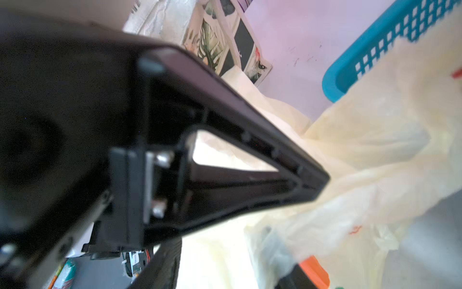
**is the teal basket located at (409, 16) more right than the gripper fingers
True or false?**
True

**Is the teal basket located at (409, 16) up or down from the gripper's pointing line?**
It's up.

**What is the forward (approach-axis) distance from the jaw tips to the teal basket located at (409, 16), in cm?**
Still 15.9 centimetres.

